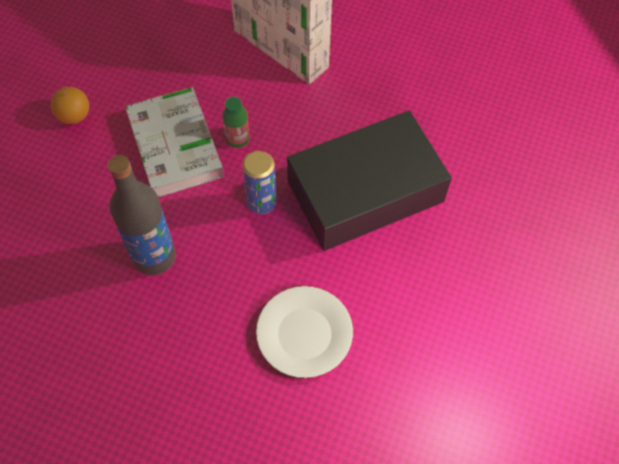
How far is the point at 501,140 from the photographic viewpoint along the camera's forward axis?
4.947 feet

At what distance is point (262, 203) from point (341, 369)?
320mm

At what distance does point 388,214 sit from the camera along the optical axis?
138.0 cm

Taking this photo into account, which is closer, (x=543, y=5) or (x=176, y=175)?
(x=176, y=175)

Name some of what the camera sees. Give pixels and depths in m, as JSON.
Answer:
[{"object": "box", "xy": [368, 179], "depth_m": 1.364}]

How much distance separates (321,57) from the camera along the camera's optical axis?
153.1 cm

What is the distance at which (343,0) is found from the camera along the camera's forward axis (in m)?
1.665

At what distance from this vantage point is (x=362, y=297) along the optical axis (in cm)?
135.9

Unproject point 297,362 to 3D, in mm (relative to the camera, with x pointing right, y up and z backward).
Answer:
(-20, -213, -1295)

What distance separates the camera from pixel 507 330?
1.334m

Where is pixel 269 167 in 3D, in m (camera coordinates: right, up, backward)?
(-0.067, 0.107, -1.318)

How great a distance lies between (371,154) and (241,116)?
244 mm

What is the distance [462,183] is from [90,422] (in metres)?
0.769

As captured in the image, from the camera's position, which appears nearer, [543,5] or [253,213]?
[253,213]

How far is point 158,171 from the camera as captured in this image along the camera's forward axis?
143.2 cm

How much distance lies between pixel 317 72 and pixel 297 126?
12.4 cm

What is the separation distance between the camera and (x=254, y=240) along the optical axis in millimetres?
1407

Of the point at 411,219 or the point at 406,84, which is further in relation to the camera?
the point at 406,84
